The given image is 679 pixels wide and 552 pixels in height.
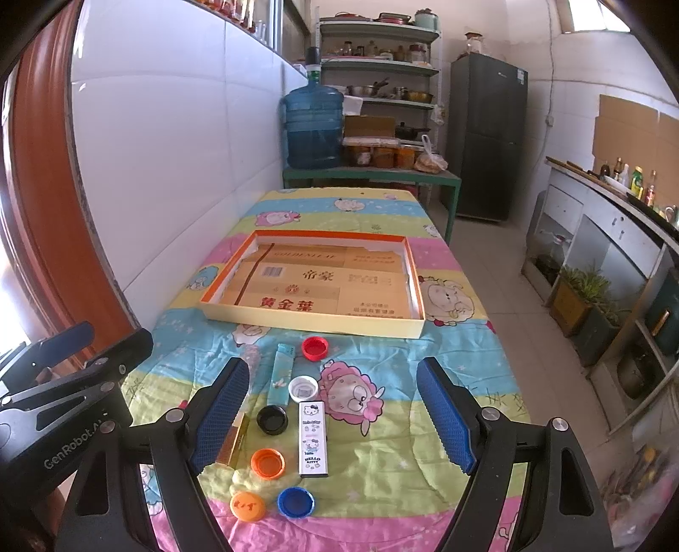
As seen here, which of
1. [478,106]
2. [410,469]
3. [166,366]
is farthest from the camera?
[478,106]

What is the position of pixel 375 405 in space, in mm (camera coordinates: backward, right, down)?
(-250, 42, 118)

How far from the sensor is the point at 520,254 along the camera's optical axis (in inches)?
61.56

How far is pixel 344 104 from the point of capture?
116.9 cm

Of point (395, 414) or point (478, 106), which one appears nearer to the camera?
point (395, 414)

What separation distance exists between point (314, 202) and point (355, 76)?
76.03 inches

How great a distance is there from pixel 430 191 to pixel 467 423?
7.637ft

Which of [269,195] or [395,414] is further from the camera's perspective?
[269,195]

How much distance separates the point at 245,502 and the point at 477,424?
0.662 ft

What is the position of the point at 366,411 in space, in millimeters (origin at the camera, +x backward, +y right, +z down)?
(-244, 32, 122)

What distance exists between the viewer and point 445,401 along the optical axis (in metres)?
0.083

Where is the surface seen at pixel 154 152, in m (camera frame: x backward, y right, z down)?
(-0.296, -0.283, -0.217)

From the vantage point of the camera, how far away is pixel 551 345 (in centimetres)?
90.4

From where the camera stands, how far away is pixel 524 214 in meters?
1.808

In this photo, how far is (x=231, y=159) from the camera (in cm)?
57.7

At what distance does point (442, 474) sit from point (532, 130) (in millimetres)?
2549

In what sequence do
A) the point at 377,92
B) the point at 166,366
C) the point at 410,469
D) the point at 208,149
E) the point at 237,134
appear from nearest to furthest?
the point at 410,469 → the point at 166,366 → the point at 208,149 → the point at 237,134 → the point at 377,92

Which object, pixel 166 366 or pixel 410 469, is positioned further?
pixel 166 366

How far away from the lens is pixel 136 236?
0.970 feet

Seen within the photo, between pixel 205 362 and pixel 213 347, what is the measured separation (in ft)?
0.081

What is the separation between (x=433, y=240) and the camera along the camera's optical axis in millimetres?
544

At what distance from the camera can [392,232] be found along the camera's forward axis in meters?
0.565

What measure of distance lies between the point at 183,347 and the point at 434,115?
2.227 meters
